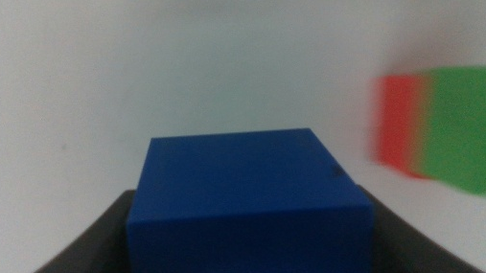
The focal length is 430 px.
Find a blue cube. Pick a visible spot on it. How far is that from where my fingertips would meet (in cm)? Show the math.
Where the fingertips would meet: at (249, 216), depth ≈ 11.9 cm
Blue cube: at (253, 212), depth ≈ 9.4 cm
Forward = object depth - fingertip depth = 9.4 - 11.9 = -2.5 cm
Right of the fingertips ≈ 0.0 cm
Down from the fingertips ≈ -0.7 cm
Straight-line distance = √(forward² + right² + down²) = √((-2.5)² + 0.0² + (-0.7)²) = 2.6 cm
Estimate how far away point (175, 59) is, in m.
0.252
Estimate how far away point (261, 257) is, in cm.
9.7
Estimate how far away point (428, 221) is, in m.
0.278
